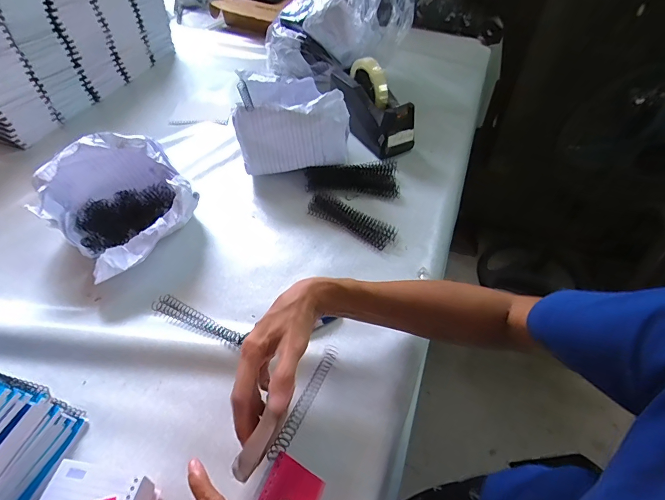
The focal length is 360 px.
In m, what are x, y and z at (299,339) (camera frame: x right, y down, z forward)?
(-0.030, 0.081, 0.326)

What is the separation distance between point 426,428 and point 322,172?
962 mm

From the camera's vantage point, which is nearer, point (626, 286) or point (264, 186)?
point (264, 186)

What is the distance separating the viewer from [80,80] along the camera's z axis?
786 millimetres

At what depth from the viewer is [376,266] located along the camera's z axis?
524 mm

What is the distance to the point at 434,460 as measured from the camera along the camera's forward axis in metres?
1.160

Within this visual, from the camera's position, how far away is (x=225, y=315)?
0.471 m

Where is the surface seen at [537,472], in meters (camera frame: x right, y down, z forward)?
(0.241, 0.261, 0.425)

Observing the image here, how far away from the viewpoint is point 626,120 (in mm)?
1006

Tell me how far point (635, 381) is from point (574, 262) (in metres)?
1.545

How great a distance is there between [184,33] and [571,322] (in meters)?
1.243

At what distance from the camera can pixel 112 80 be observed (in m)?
0.857

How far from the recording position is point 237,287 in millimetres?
502

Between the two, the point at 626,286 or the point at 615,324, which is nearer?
the point at 615,324

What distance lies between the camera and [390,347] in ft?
1.430

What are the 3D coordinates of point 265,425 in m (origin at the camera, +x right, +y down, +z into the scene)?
(-0.053, 0.138, 0.286)

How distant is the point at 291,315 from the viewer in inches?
13.19

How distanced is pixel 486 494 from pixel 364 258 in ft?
1.102

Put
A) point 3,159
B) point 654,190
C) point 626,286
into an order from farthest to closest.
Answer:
point 626,286 → point 654,190 → point 3,159

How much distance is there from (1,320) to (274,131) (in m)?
0.444

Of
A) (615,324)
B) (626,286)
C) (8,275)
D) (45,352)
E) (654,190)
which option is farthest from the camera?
(626,286)

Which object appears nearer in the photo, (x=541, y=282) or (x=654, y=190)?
(x=654, y=190)

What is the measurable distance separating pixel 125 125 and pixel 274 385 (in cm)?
76.4
